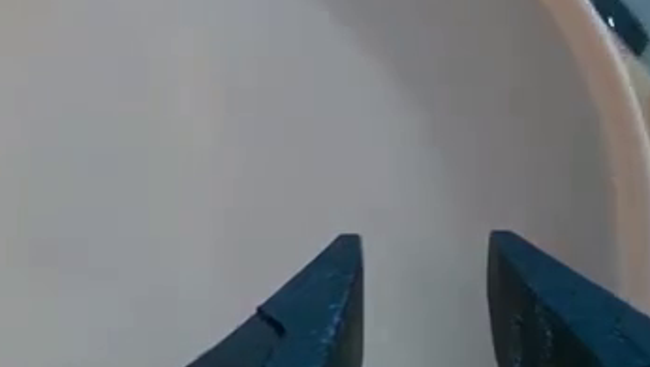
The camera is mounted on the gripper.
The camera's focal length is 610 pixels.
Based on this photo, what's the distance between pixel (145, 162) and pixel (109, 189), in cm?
1.1 centimetres.
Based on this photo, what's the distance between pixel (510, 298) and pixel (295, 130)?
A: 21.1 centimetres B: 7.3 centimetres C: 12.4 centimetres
B
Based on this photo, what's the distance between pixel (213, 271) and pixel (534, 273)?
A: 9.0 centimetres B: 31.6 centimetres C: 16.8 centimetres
A
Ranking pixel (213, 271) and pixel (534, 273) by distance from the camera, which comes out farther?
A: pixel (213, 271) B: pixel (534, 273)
A
